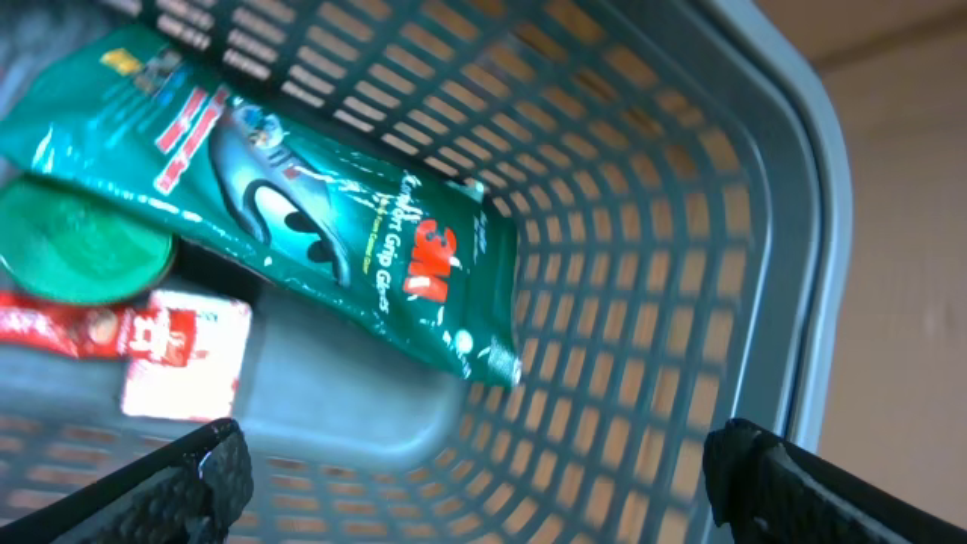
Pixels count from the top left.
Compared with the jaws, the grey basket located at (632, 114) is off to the right.
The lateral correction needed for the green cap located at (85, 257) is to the left.
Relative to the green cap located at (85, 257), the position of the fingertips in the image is lower.
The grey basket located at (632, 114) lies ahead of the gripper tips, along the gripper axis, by 191 millimetres.
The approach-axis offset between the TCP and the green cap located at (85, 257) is 129 millimetres.
